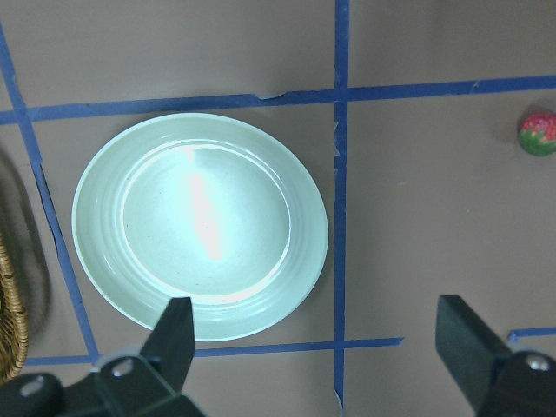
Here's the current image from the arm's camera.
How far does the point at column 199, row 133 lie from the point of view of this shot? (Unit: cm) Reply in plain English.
From where the picture was taken, the point at column 199, row 133 is about 30 cm away.
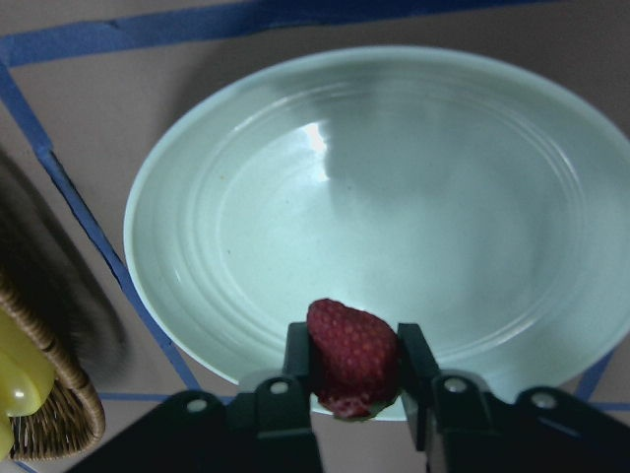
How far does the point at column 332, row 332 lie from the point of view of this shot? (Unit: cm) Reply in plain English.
From where the picture was taken, the point at column 332, row 332 is about 13 cm away.
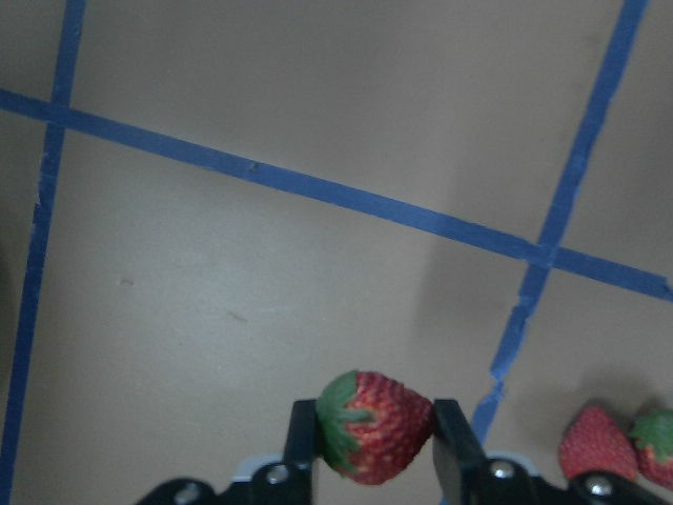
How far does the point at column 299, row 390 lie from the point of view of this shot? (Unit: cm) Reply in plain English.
From where the picture was taken, the point at column 299, row 390 is about 24 cm away.
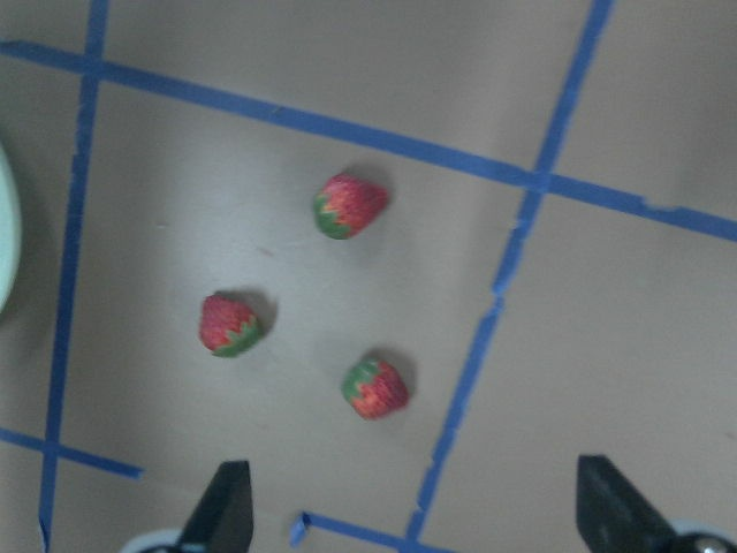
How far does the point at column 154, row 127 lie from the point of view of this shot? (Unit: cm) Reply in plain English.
From where the picture was taken, the point at column 154, row 127 is about 28 cm away.
